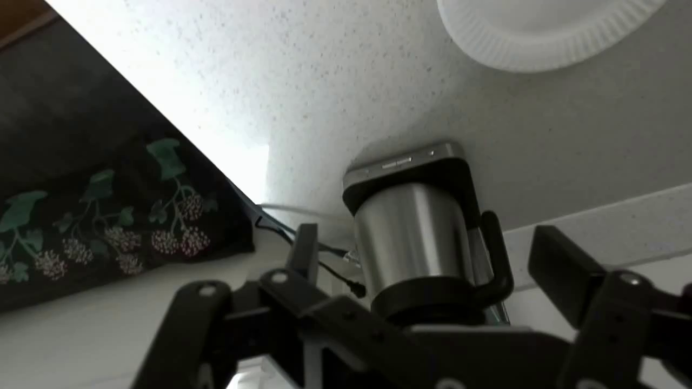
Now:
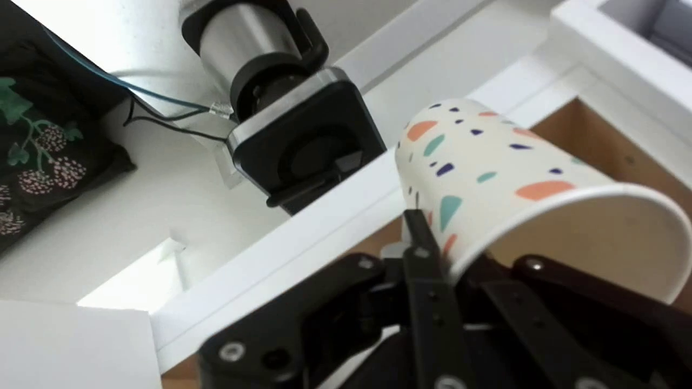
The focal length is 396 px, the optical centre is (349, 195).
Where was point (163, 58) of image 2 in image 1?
[315, 201]
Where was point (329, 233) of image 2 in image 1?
out of view
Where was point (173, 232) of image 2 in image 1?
hidden
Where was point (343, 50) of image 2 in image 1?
[517, 224]
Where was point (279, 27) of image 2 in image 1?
[455, 221]
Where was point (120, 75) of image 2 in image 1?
[265, 207]
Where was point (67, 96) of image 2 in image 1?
hidden
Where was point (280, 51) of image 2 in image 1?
[448, 271]
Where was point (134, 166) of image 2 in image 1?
[252, 249]
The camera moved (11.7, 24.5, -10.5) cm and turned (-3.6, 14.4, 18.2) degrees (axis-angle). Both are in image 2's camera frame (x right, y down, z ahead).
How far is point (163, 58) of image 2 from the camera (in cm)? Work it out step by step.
Same point in image 1: (315, 201)
Lens distortion: small
Without the rotation = (315, 201) rotated by (3.6, -14.4, -18.2) degrees = (212, 203)
Parallax in y = 203 - 58 = 145 px
Pixels from centre = 203 - 195 = 8 px
Depth = (focal length * move down - pixels from centre * move ahead) / parallax = (396 * 24.5 - 8 * (-10.5)) / 145 = (9702 - (-84)) / 145 = 9786 / 145 = 67.5 cm
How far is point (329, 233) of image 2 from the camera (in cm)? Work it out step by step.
Same point in image 1: out of view, so can't triangulate
Depth ≈ 29.3 cm
